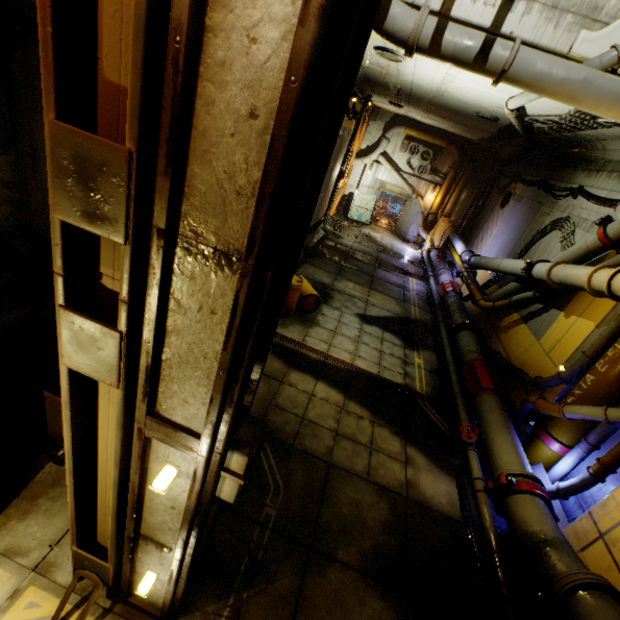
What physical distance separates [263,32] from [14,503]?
5.83 metres

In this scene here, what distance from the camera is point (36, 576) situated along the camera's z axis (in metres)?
3.76

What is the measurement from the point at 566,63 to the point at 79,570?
9034 mm

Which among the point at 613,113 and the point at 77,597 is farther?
the point at 613,113

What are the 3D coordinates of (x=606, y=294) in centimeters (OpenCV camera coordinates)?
(524, -28, 588)

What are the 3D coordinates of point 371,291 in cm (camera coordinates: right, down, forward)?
(256, -78, 1386)

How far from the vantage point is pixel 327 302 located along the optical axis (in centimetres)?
1173

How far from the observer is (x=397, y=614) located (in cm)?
454

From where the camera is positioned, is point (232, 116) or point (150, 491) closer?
point (232, 116)

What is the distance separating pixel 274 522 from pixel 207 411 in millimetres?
3854

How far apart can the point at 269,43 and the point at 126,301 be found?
4.78ft

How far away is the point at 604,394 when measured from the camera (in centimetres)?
646

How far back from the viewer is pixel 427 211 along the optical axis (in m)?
22.9

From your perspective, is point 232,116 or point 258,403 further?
point 258,403

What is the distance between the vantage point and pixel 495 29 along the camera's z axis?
17.4 ft

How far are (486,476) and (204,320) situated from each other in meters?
7.63

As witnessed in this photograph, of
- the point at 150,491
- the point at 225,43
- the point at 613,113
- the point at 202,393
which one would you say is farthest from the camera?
the point at 613,113

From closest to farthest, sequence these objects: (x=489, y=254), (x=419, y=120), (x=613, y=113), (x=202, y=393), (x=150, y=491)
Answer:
(x=202, y=393) → (x=150, y=491) → (x=613, y=113) → (x=489, y=254) → (x=419, y=120)

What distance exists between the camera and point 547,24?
5.14 m

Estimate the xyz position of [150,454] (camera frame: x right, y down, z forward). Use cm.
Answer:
(-123, 112, 258)

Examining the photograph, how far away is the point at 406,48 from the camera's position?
17.3ft

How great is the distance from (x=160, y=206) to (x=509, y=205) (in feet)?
56.8

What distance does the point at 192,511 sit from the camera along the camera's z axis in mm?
2659
